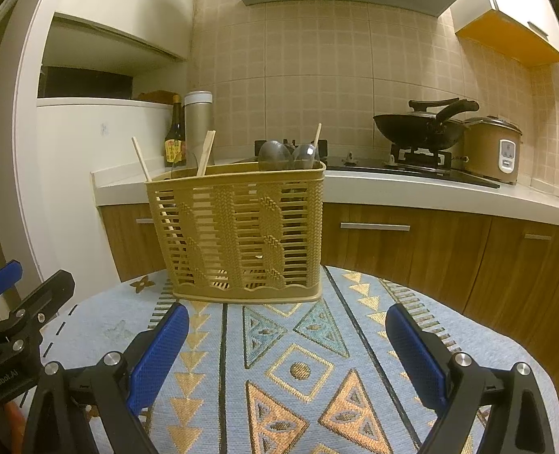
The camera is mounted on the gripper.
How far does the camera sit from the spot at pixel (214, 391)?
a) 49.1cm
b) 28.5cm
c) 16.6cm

c

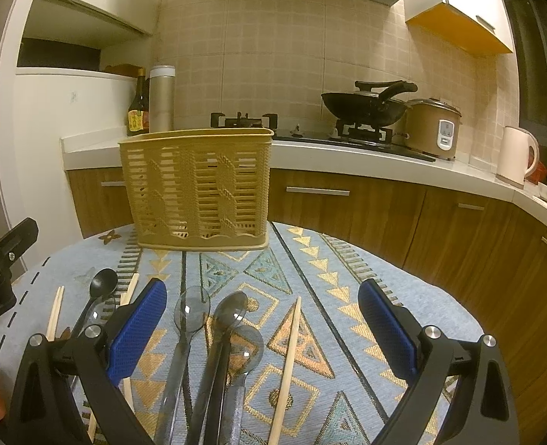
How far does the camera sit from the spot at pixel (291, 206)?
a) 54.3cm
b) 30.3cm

a

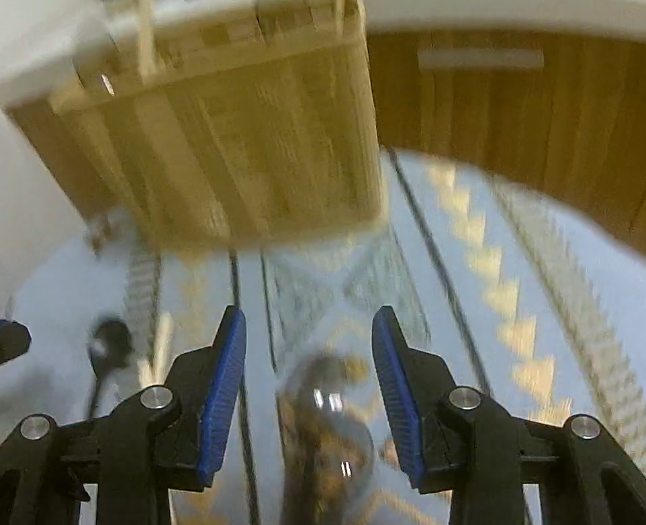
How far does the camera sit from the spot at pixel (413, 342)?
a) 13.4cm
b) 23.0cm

b

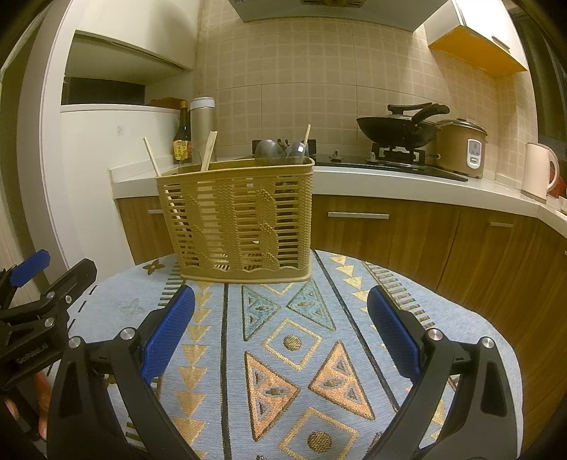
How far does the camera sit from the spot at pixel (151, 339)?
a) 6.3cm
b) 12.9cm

a

